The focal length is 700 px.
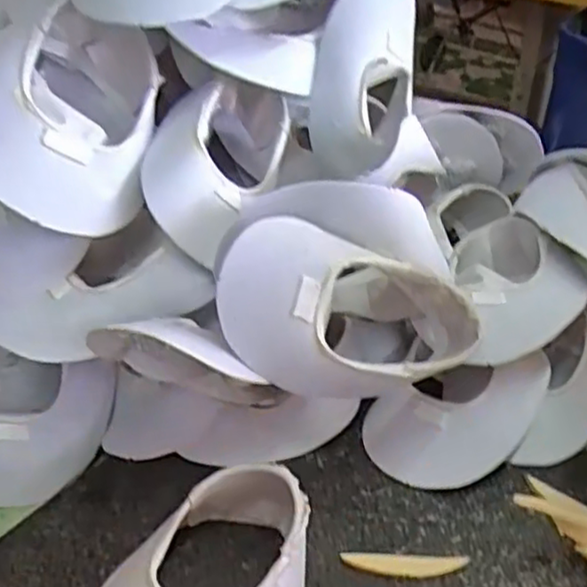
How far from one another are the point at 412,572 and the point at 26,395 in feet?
1.027

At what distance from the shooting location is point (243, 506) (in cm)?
42.7

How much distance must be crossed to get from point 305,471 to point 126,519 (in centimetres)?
11.9

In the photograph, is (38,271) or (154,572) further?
(38,271)

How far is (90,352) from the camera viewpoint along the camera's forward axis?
1.464 ft

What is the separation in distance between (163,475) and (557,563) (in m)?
0.259

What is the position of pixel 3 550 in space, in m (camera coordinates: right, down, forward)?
(-0.176, 0.157, 0.430)

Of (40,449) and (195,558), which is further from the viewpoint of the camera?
(40,449)

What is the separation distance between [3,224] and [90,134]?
0.076 m

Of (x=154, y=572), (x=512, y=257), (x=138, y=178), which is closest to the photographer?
(x=154, y=572)

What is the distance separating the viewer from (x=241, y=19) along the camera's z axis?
481mm

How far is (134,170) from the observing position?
18.44 inches

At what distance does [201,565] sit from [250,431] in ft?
0.339

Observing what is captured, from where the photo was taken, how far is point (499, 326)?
45.3 cm

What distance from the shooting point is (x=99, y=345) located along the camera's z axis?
0.439 meters

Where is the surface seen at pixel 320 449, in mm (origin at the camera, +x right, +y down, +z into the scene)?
(19, 109, 480)

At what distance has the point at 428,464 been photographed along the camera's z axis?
0.452m

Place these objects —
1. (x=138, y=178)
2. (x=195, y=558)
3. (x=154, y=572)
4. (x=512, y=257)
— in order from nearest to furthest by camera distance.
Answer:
(x=154, y=572), (x=195, y=558), (x=138, y=178), (x=512, y=257)

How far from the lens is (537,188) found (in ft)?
1.789

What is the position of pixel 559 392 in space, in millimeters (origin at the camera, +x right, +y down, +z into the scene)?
(193, 72, 489)

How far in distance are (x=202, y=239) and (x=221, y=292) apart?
0.059 metres

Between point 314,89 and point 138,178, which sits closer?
point 138,178

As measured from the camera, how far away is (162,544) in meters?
0.389
